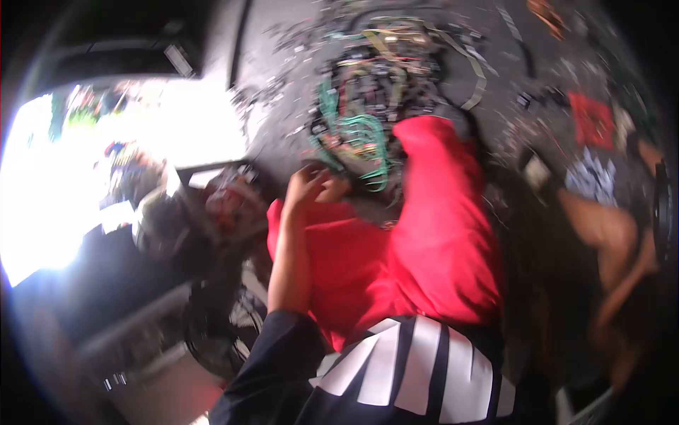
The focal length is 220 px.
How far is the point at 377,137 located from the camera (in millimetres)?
747

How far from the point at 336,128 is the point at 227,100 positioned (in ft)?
4.725

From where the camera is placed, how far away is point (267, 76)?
4.323 feet

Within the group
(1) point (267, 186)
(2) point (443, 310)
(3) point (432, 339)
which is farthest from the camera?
(1) point (267, 186)

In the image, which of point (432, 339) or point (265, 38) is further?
point (265, 38)

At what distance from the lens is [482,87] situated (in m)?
0.543

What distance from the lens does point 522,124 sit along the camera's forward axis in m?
0.506

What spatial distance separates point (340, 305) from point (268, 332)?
0.165 m

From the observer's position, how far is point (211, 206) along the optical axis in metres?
0.758

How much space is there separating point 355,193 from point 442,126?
1.873ft

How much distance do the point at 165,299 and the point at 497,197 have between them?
153.6 cm

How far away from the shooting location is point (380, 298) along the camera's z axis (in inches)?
14.52

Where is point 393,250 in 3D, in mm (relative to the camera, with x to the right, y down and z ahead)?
(110, 73, 422)

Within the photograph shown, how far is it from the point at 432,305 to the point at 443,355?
108 mm

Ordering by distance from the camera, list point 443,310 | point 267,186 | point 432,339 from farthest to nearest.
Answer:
point 267,186 > point 443,310 > point 432,339

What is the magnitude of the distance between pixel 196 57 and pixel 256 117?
1454 millimetres

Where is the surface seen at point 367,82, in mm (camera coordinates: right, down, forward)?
(114, -500, 722)

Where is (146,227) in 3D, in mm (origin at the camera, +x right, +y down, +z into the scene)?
(-701, 51, 571)

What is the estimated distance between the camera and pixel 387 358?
0.673 ft

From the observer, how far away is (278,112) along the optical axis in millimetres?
949

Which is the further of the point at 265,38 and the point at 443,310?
the point at 265,38

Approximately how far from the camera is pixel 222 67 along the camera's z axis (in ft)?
4.792
